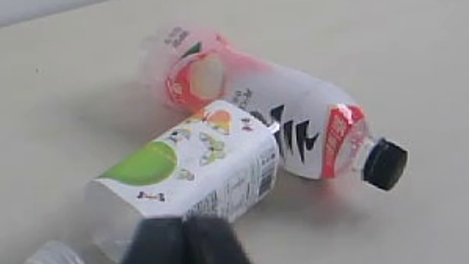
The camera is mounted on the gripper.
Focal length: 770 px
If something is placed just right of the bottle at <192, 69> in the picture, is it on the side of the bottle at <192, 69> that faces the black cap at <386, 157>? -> Yes.
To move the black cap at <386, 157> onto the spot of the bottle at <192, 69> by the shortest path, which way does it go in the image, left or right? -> Left.
